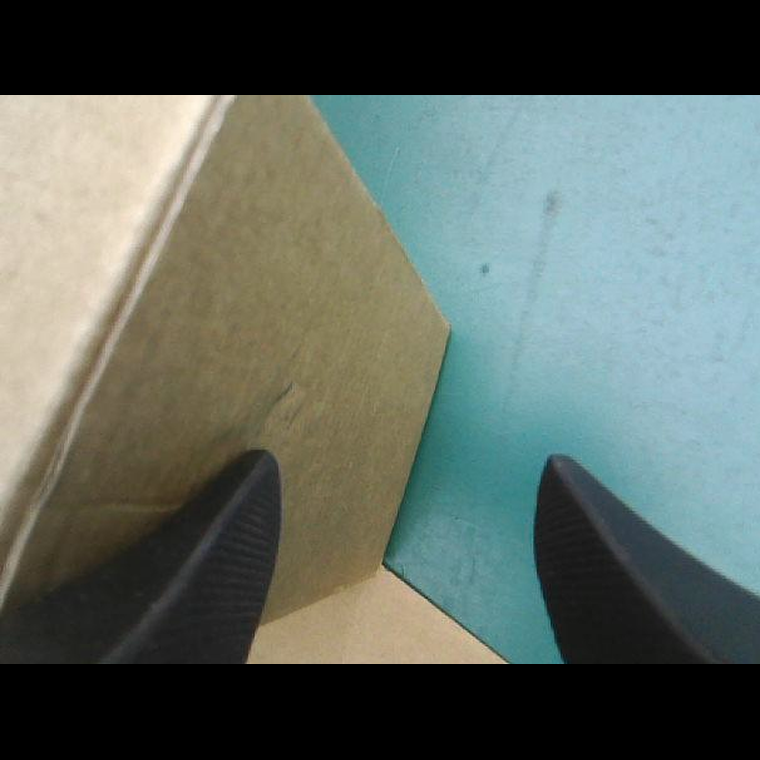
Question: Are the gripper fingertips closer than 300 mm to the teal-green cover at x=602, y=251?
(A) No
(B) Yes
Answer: B

